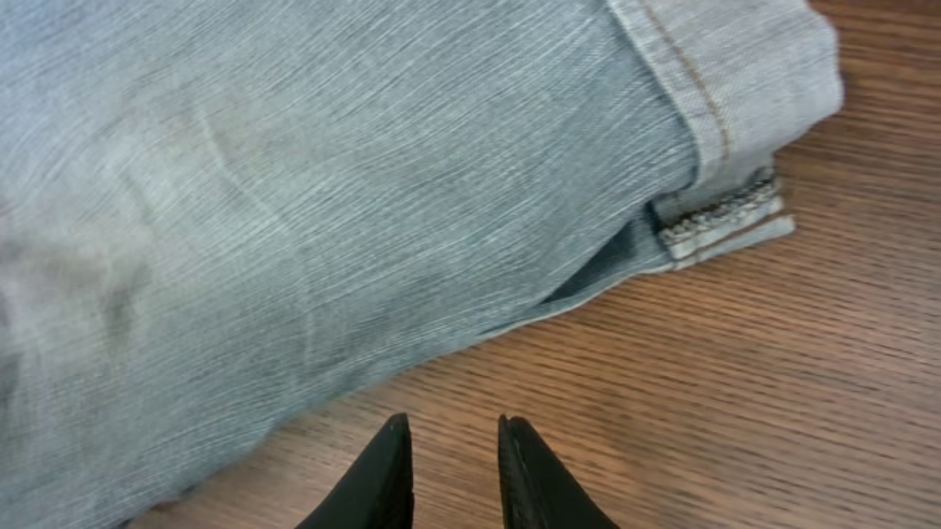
To center on the denim at x=328, y=184, the arm must translate left.
The denim at x=328, y=184 lies ahead of the gripper tips, along the gripper axis, by 83 mm.
